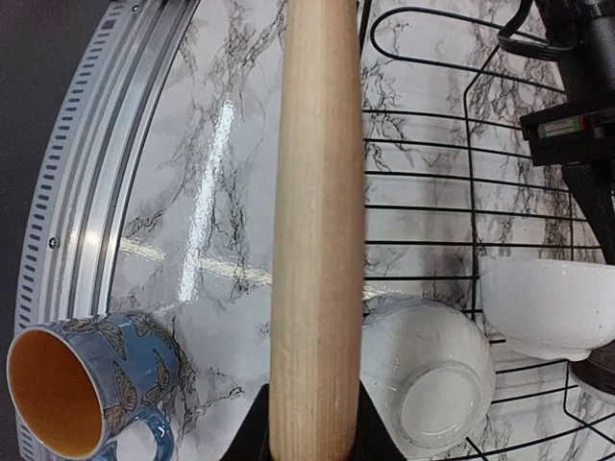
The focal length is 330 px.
<question>Distance of the spot at (323, 28) from camera < 4.2 inches?</question>
<answer>yes</answer>
<question>Roughly how far is the spot at (173, 92) from the spot at (575, 344) in the actual scene?</question>
<answer>The distance is about 14 inches.</answer>
<question>Is the spot at (479, 221) nearer the camera than the spot at (575, 344) is?</question>
<answer>no</answer>
<question>What's the 3D distance the spot at (91, 279) to the spot at (411, 206)?</question>
<answer>Around 11 inches, point to point.</answer>
<question>From this vantage point, how far off is the spot at (411, 206)?</question>
<answer>Estimated at 10 inches.</answer>
<question>what is distance of the spot at (545, 387) to the camera</question>
<answer>The camera is 9 inches from the spot at (545, 387).</answer>
<question>distance the spot at (323, 28) and the spot at (545, 387)</question>
<answer>Just about 14 inches.</answer>
